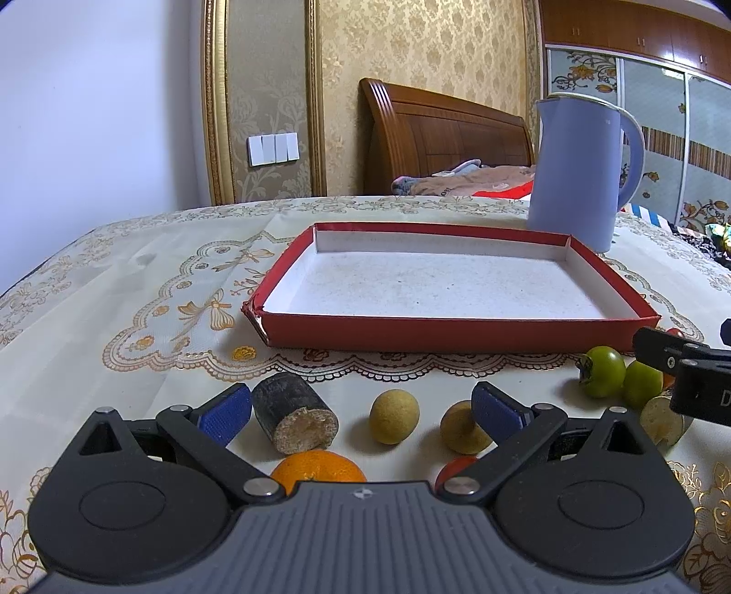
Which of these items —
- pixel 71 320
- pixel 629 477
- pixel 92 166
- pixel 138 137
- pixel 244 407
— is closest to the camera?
pixel 629 477

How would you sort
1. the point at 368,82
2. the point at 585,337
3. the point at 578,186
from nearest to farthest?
the point at 585,337 → the point at 578,186 → the point at 368,82

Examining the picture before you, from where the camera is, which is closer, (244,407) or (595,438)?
(595,438)

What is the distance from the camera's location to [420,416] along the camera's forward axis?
0.612ft

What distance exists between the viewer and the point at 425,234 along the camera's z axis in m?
0.382

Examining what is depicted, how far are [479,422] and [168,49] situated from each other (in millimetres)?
1114

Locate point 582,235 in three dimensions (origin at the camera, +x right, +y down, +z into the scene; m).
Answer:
(0.327, -0.101, 0.423)

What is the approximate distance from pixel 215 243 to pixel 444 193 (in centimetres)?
87.1

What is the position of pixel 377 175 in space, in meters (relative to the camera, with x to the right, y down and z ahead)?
(0.062, -0.499, 1.267)

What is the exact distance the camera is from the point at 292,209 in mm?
589

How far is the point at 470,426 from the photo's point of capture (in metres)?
0.153

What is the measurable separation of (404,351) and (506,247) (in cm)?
22.7

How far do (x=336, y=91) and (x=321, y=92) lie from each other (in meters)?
0.121

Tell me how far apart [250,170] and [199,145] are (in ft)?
0.570

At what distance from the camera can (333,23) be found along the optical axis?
3.103 feet

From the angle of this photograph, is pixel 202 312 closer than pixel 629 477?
No

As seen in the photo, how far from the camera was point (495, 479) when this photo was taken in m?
0.061

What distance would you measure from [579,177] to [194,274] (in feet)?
1.737

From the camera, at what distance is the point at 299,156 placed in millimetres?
1035

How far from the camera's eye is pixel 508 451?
2.77 inches

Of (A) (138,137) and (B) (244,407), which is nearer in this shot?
(B) (244,407)

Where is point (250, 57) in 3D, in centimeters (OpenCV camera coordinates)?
(-32.6, -72.1, 77.2)

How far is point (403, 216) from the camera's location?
54.5 cm
